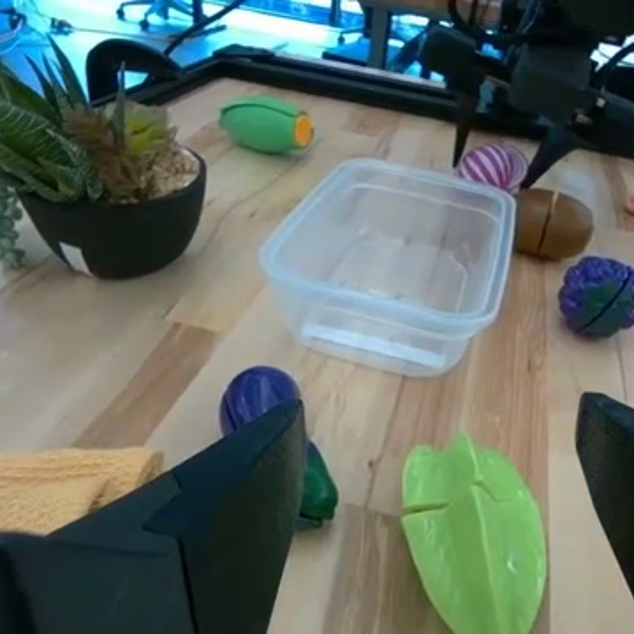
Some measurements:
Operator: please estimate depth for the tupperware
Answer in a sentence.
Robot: That's 39.4 centimetres.
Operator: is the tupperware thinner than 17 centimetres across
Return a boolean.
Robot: true
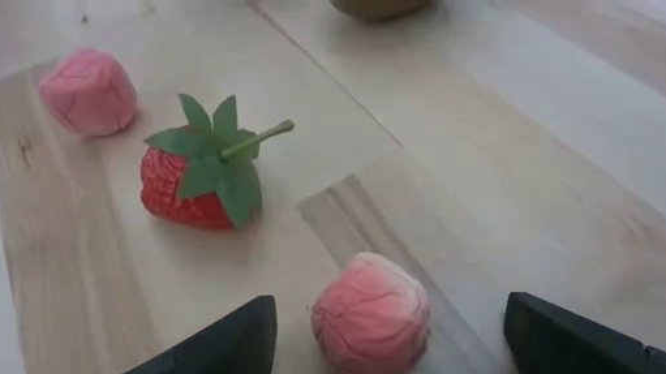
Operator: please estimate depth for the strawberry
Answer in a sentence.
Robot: That's 11.9 centimetres.
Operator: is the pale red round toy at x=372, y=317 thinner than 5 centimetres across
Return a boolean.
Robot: true
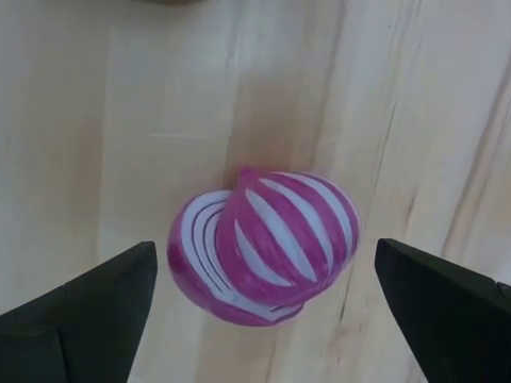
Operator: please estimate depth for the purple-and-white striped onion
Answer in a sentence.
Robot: That's 10.1 centimetres.
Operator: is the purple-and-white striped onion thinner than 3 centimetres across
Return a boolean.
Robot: false
